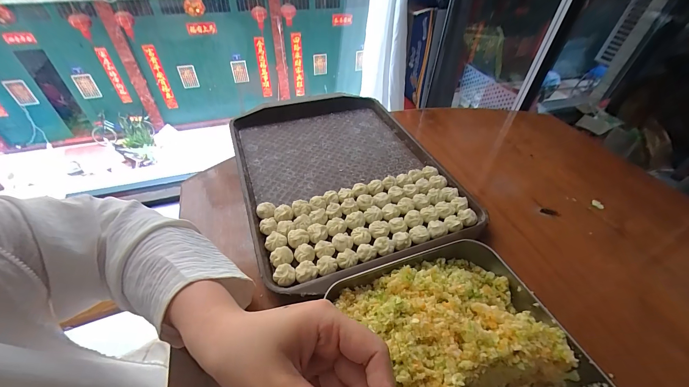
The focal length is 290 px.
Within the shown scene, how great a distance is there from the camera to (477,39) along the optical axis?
1033 mm

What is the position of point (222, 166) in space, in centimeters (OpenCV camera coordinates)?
(-20.5, -4.5, 48.6)

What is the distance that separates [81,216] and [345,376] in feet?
0.95

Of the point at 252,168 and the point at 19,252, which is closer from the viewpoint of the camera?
the point at 19,252

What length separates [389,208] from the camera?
0.40 metres

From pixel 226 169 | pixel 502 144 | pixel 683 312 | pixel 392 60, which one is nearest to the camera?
pixel 683 312

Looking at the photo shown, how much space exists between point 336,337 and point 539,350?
0.535 ft

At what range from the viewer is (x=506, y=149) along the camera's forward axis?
55.2 cm

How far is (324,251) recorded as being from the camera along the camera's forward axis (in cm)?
34.3

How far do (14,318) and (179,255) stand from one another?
0.14 meters

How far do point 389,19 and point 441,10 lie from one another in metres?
0.25

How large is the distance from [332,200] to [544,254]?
280mm

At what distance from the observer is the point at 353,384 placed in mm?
183

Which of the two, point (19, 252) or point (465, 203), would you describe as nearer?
point (19, 252)

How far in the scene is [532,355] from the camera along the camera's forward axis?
21.7 cm

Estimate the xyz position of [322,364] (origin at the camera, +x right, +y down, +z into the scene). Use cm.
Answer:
(-1.5, 11.4, 19.4)

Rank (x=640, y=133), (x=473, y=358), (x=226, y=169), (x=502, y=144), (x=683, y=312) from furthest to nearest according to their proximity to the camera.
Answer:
(x=640, y=133) → (x=502, y=144) → (x=226, y=169) → (x=683, y=312) → (x=473, y=358)

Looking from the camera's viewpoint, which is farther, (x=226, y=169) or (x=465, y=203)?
(x=226, y=169)

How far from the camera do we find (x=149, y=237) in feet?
0.93

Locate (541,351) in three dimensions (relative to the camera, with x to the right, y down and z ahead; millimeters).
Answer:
(151, 122, 222)

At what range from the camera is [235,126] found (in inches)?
21.53

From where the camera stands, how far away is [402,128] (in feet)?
1.81

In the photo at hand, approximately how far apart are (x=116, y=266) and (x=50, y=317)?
8.4cm
